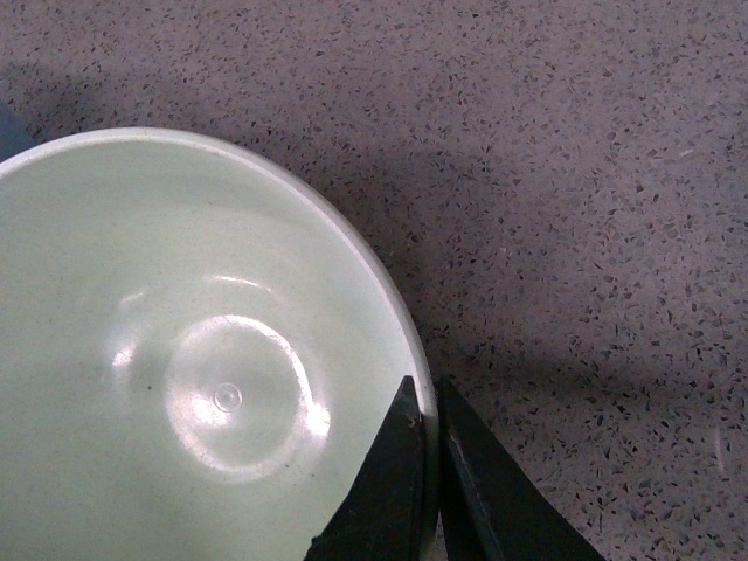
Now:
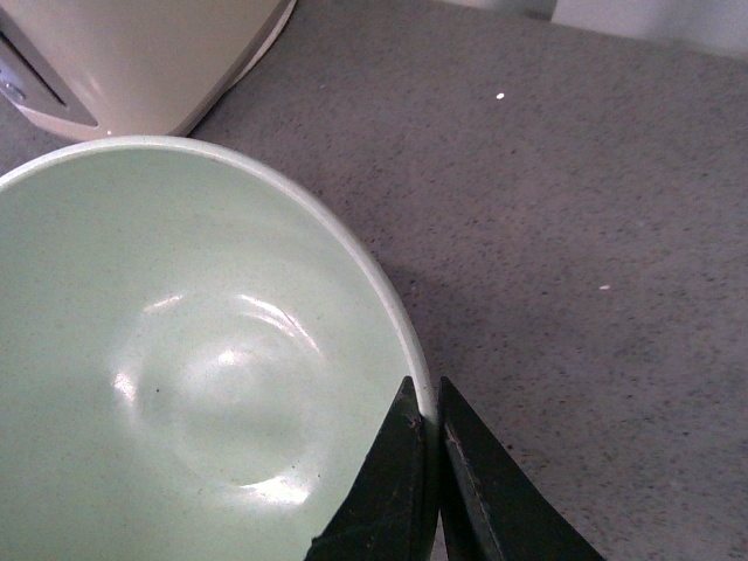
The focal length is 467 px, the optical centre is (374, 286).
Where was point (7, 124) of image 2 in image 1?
out of view
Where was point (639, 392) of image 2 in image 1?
[449, 142]
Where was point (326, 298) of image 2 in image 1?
moved
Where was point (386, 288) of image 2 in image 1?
moved
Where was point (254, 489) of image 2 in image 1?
moved
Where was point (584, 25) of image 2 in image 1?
out of view
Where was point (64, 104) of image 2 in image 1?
out of view
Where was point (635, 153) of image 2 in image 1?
out of view
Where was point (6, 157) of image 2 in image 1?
out of view
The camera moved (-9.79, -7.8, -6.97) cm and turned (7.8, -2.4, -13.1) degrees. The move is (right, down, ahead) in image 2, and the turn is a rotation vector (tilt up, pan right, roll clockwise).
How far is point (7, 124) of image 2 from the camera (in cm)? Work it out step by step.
Match in image 1: out of view, so can't triangulate
Estimated depth ≈ 39.1 cm
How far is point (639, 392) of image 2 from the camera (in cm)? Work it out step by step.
Match in image 1: (449, 142)
Lens distortion: small
Corrected for the turn = (449, 142) rotated by (-7.8, 2.4, 13.1) degrees = (490, 230)
Parallax in y = 230 - 392 = -162 px
Pixels from centre = 230 - 286 = -56 px
Depth = (focal length * move down - pixels from centre * move ahead) / parallax = (467 * (-7.8) - (-56) * (-6.97)) / (-162) = (-3642.6 - 390.32) / (-162) = -4032.92 / (-162) = 24.9 cm
